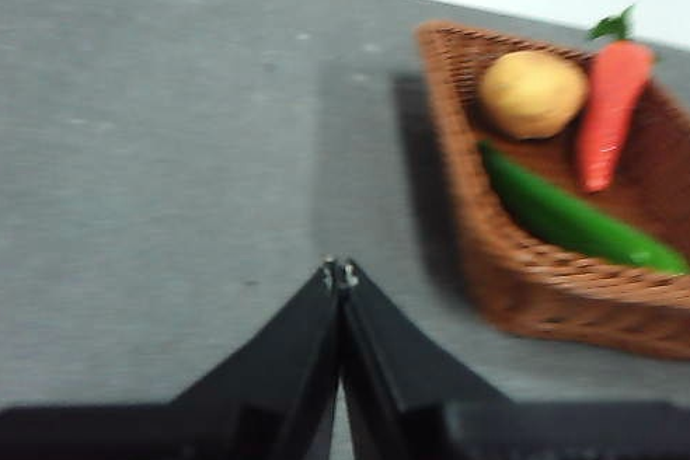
The horizontal offset in the image from the tool tip to the pepper at x=577, y=220 is 12.9 centimeters to the right.
Relative to my fingers, the wicker basket at x=584, y=299 is on my right.
The TCP must translate sideways to align with the potato at x=535, y=93, by 13.3 centimeters to the right.
From the end effector fingertips to the carrot at x=609, y=111 it is 37.7 centimeters.
The gripper's vertical error to the wicker basket at x=584, y=299, expressed in its own frame, is 8.4 centimeters down.
The approach depth from the fingertips to the potato at x=535, y=93 is about 30.8 centimeters.
